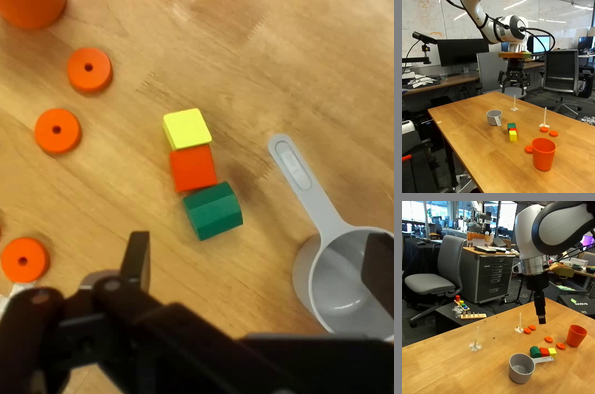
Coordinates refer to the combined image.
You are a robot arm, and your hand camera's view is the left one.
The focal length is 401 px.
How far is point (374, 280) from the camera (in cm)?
15.2
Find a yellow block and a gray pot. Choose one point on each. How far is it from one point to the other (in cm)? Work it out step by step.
Yellow block: pixel (187, 129), depth ≈ 31.0 cm
Gray pot: pixel (341, 290), depth ≈ 34.5 cm
Gap in the image plane ≈ 18.7 cm
Depth gap = 34.5 − 31.0 = 3.5 cm
Total distance = √(gap in the image plane² + depth gap²) = √(18.7² + 3.5²) = 19.0 cm
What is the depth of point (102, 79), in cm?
33.1
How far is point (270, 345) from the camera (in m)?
0.093
